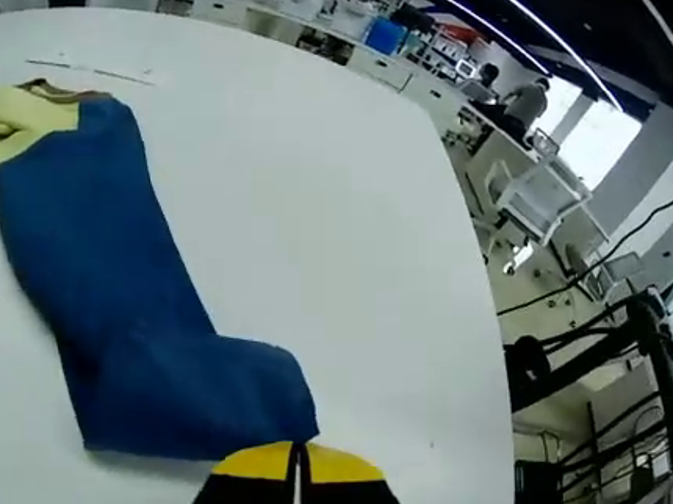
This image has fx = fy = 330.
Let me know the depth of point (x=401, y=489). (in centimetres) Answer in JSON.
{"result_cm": 14.4}
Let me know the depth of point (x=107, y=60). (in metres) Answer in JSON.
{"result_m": 0.355}
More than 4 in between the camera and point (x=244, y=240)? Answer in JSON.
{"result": true}
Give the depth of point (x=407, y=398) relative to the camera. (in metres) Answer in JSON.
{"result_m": 0.189}
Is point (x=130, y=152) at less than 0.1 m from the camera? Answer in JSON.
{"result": false}
